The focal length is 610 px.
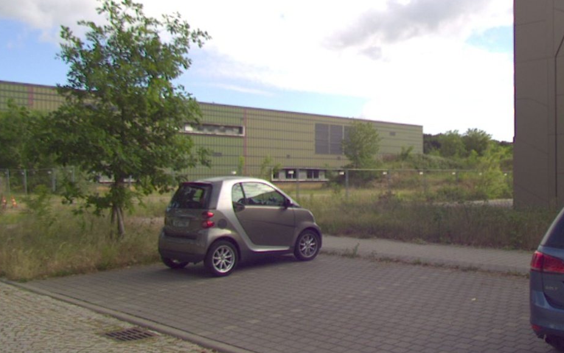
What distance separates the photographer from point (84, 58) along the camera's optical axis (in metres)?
13.0

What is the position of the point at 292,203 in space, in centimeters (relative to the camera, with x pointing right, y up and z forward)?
(22, -46, 1085)

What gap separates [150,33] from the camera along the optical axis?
13.6 meters

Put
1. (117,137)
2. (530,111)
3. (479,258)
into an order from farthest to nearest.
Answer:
(530,111)
(117,137)
(479,258)

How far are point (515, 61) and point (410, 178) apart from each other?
52.7m

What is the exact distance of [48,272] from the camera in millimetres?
10893

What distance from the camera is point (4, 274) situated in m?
10.9

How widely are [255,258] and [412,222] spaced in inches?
193

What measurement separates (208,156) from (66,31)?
396 cm

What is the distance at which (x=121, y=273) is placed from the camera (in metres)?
11.0

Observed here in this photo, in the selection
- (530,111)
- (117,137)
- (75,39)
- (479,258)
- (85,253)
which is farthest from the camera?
(530,111)

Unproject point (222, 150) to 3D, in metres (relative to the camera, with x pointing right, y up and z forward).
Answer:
(-7.09, 3.06, 76.86)

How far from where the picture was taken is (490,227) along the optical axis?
39.6 feet

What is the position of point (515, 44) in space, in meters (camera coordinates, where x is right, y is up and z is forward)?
(7.77, 4.28, 19.34)

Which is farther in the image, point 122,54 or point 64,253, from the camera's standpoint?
point 122,54

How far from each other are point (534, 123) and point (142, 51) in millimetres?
12424

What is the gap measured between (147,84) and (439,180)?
59.0m

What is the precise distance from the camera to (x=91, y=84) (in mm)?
12695

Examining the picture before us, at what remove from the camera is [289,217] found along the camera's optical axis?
35.6 ft

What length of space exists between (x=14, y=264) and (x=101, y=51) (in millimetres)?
4492

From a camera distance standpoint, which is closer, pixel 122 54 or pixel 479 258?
pixel 479 258

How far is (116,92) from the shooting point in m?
12.8

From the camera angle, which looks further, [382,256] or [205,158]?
[205,158]
